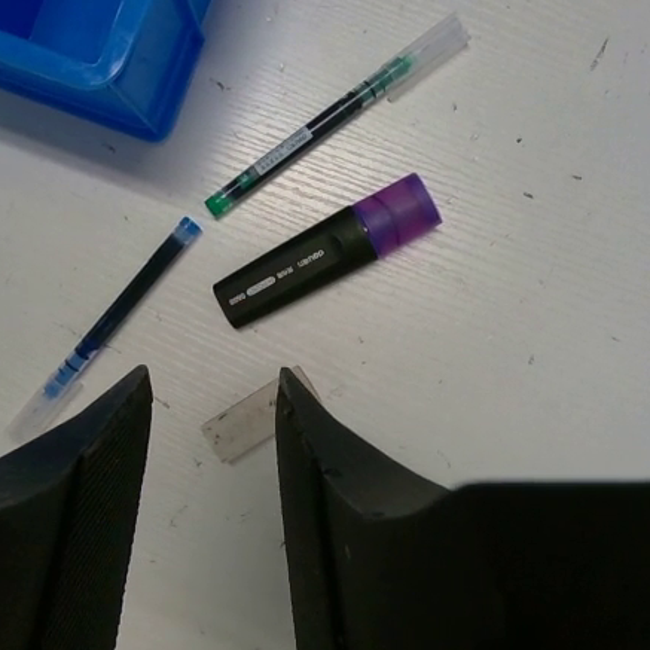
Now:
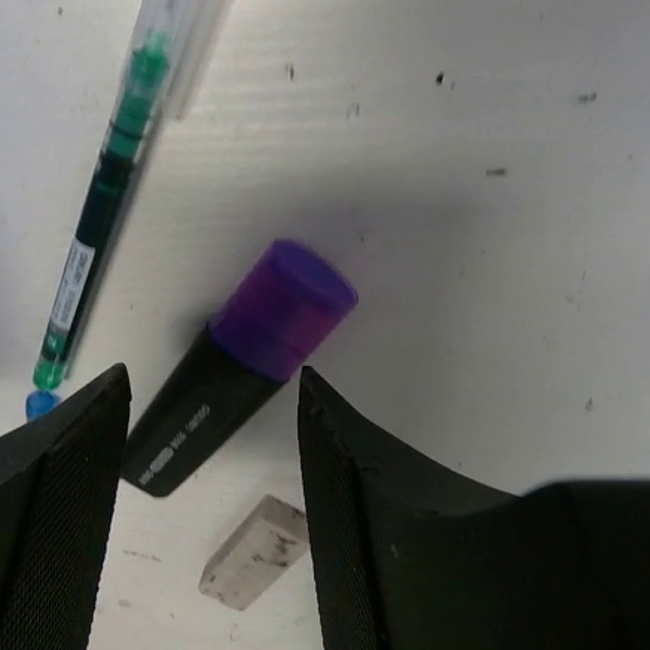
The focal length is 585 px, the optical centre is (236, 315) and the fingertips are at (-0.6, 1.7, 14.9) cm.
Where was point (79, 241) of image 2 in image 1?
[307, 128]
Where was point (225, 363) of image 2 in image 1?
[353, 225]
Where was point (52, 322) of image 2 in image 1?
[253, 166]
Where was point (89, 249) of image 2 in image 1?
[310, 134]
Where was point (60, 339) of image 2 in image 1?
[250, 179]
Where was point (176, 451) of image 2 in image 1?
[278, 280]
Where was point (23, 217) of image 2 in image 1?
[273, 108]
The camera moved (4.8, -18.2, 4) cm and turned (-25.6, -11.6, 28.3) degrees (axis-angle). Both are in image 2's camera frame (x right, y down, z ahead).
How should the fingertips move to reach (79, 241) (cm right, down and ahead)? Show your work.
Match in image 1: (307, 128)
Lens distortion: small
With the camera's turn undone = (307, 128) rotated by (25.6, 11.6, -28.3) degrees = (257, -293)
Disparity in y = -293 - 241 = -534 px
Pixels from centre = -293 - 315 = -608 px
Depth = (focal length · move down - pixels from centre · move ahead) / disparity = (585 · (-18.2) - (-608) · 4) / (-534) = (-10647 - (-2432)) / (-534) = -8215 / (-534) = 15.4 cm
Right of the camera = (x - centre x) · depth / focal length = (79 - 236) · 15.4 / 585 = -4.1 cm
Down from the camera = (y - centre y) · depth / focal length = (241 - 315) · 15.4 / 585 = -1.9 cm
From the fingertips = (right, down, depth) - fingertips = (-4.1, -1.9, 15.4) - (-0.6, 1.7, 14.9) = (-3.5, -3.6, 0.5) cm
Between the fingers? no
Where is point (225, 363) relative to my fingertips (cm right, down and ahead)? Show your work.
Match in image 1: (353, 225)
Lens distortion: small
With the camera's turn undone = (353, 225) rotated by (25.6, 11.6, -28.3) degrees = (370, -189)
Disparity in y = -189 - 363 = -552 px
Pixels from centre = -189 - 315 = -504 px
Depth = (focal length · move down - pixels from centre · move ahead) / disparity = (585 · (-18.2) - (-504) · 4) / (-552) = (-10647 - (-2016)) / (-552) = -8631 / (-552) = 15.6 cm
Right of the camera = (x - centre x) · depth / focal length = (225 - 236) · 15.6 / 585 = -0.3 cm
Down from the camera = (y - centre y) · depth / focal length = (363 - 315) · 15.6 / 585 = 1.3 cm
From the fingertips = (right, down, depth) - fingertips = (-0.3, 1.3, 15.6) - (-0.6, 1.7, 14.9) = (0.3, -0.4, 0.7) cm
Between the fingers? maybe
